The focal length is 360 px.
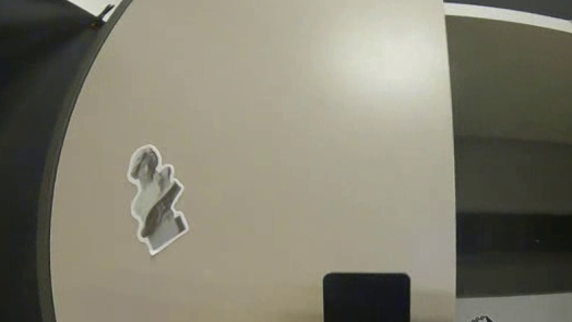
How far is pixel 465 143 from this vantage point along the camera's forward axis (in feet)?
1.322

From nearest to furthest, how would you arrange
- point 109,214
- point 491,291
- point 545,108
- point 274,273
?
point 274,273, point 109,214, point 545,108, point 491,291

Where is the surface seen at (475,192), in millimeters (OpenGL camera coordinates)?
(230, -37, -382)

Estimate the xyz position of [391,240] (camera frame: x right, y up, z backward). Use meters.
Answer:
(0.044, -0.038, -0.139)

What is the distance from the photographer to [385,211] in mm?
144

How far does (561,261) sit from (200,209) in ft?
1.397

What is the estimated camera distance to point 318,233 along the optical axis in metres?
0.148

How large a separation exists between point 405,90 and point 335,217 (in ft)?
0.255

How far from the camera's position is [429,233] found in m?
0.136

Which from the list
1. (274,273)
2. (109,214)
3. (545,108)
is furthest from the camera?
(545,108)

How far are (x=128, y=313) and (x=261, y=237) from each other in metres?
0.094

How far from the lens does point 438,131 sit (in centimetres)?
15.1

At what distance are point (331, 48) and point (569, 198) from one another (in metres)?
0.387

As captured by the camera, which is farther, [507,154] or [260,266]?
[507,154]

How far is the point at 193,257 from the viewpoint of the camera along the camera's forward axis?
0.160m

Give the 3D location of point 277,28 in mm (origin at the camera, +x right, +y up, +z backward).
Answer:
(-11, 88, -194)

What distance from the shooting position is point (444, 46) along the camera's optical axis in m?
0.167

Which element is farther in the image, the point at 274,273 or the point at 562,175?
the point at 562,175

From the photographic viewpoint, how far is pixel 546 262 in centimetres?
32.6

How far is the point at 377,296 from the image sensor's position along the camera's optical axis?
0.105m

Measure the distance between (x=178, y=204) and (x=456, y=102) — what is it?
0.267 m

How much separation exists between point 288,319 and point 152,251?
81 millimetres
